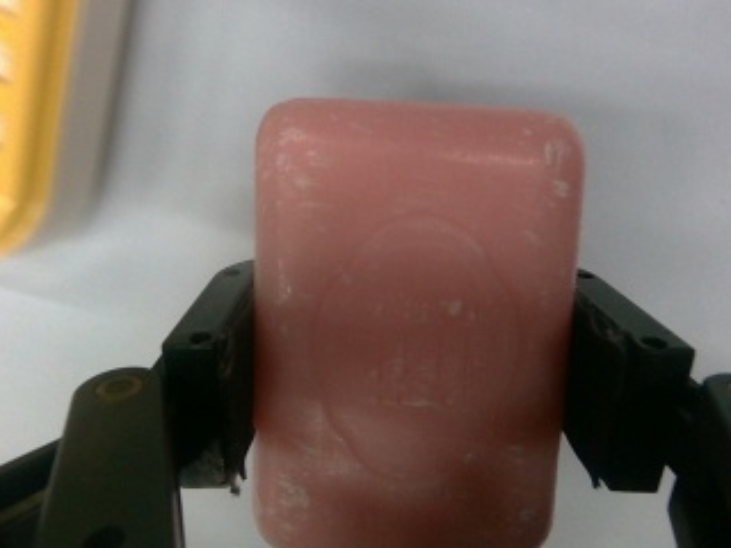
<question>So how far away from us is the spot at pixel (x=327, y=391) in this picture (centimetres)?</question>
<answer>Measured from the camera, the spot at pixel (x=327, y=391) is 7.0 cm away.</answer>
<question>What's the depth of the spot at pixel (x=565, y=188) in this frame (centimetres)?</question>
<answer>Relative to the camera, the spot at pixel (x=565, y=188) sits at a depth of 6.6 cm.</answer>
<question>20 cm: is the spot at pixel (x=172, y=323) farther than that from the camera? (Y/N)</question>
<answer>N</answer>
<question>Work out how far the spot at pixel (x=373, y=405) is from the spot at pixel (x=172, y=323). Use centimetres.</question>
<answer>Measured in 3D, the distance from the spot at pixel (x=373, y=405) to the spot at pixel (x=172, y=323) is 9.5 cm.</answer>
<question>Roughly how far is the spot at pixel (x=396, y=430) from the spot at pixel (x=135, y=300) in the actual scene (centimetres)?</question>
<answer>A string stretched from the spot at pixel (x=396, y=430) to the spot at pixel (x=135, y=300) would measure 10.4 cm.</answer>
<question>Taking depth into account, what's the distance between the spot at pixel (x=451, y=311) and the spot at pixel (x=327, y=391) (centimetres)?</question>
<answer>In the real scene, the spot at pixel (x=451, y=311) and the spot at pixel (x=327, y=391) are separated by 2.1 cm, point to point.</answer>
